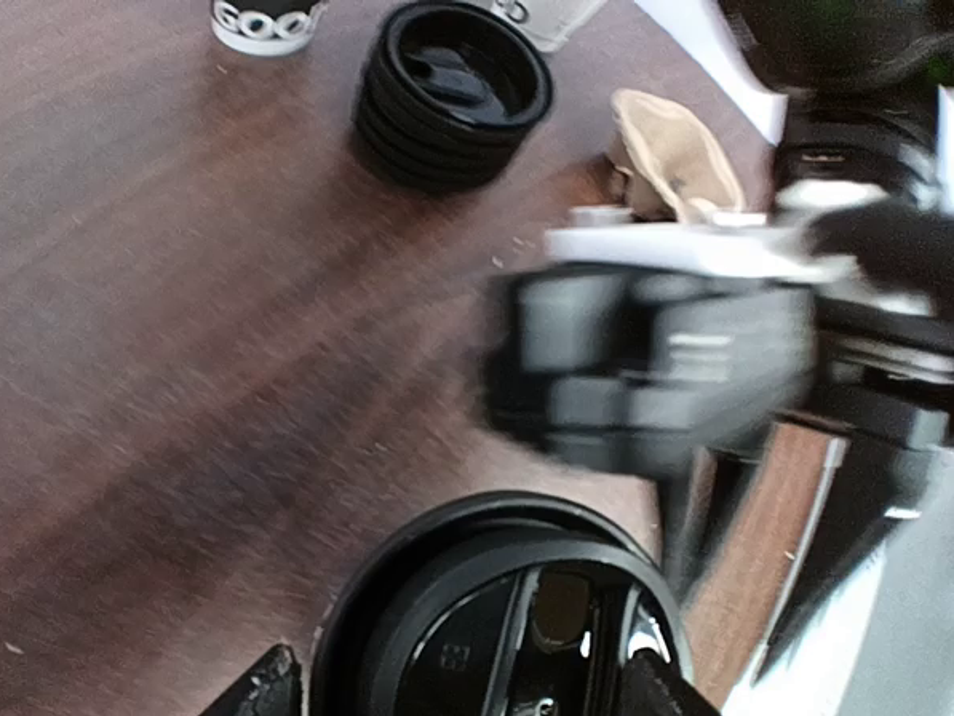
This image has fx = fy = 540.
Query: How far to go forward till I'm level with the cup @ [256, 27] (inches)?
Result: 9.2
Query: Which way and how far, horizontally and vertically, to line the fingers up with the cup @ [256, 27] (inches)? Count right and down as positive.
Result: (-4.5, -7.0)
